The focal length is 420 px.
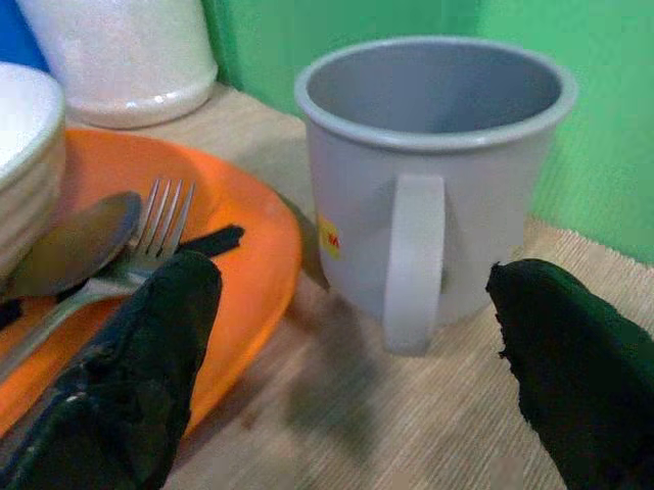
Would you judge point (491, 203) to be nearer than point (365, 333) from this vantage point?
Yes

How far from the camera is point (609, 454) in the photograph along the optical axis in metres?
0.064

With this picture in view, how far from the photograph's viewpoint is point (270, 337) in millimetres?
159

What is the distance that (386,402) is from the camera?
0.141m

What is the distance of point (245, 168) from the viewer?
0.815 feet

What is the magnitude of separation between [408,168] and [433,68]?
7.8 cm

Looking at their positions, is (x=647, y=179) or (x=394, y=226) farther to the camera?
(x=647, y=179)

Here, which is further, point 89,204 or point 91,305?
point 89,204

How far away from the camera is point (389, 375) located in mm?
148

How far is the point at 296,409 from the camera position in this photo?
0.458 ft

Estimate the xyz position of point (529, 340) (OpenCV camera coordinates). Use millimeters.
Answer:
(42, 20, 84)

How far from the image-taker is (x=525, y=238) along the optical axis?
0.634ft

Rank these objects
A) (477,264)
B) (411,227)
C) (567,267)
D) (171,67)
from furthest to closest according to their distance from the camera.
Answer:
(171,67) → (567,267) → (477,264) → (411,227)

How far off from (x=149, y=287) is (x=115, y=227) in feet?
0.393

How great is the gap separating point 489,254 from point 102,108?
258 millimetres

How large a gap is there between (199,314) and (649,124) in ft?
0.561

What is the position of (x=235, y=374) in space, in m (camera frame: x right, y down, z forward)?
(-0.030, 0.043, 0.135)

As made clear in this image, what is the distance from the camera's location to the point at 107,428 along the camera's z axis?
0.057m

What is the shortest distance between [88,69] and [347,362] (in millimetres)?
239

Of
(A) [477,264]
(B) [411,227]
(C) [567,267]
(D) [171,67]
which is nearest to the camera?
(B) [411,227]

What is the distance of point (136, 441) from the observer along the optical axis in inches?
2.39

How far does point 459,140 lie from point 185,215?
0.457ft

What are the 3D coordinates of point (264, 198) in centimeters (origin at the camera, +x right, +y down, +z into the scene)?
(-3.1, -2.2, 20.7)
